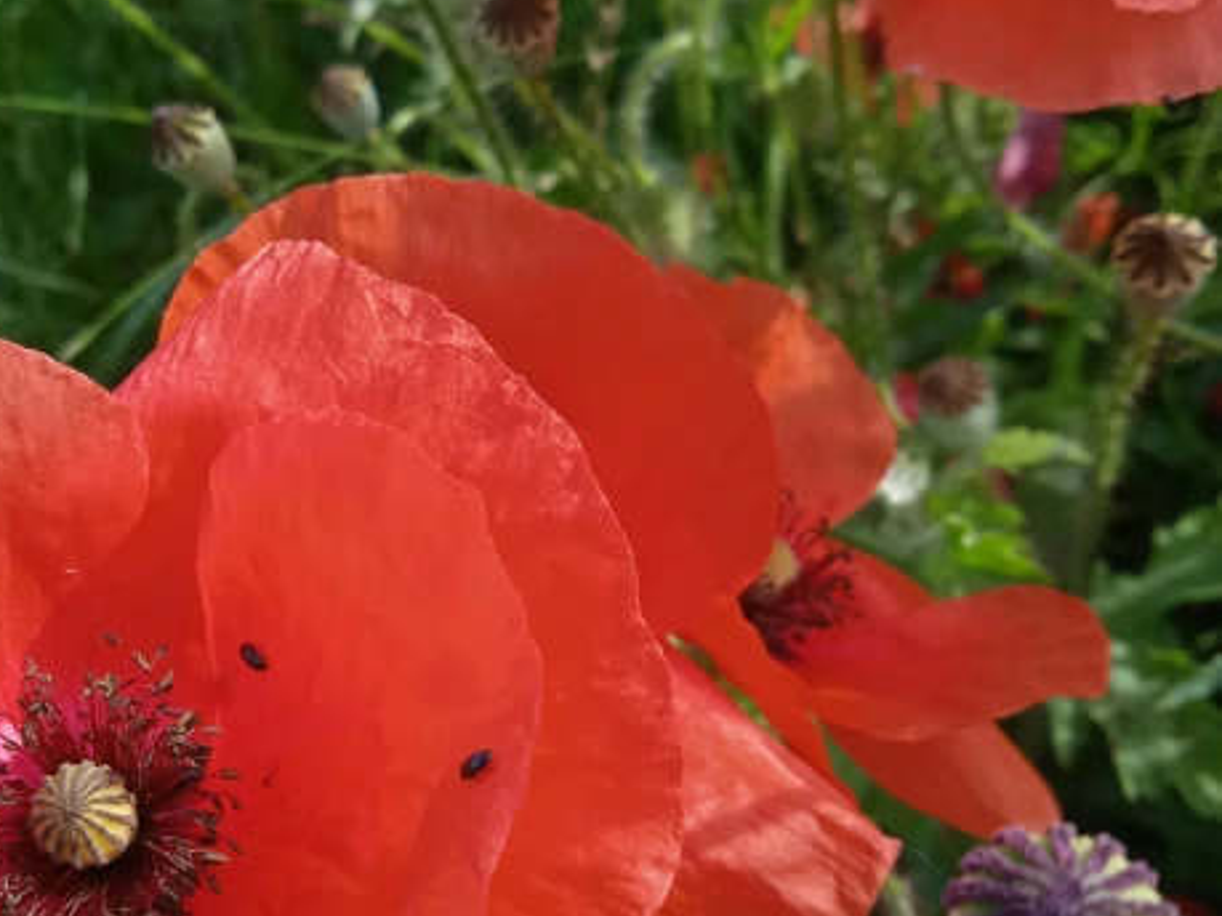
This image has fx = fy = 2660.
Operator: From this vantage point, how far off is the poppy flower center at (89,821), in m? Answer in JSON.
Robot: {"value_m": 0.159}
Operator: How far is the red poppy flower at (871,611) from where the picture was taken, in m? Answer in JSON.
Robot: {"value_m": 0.206}
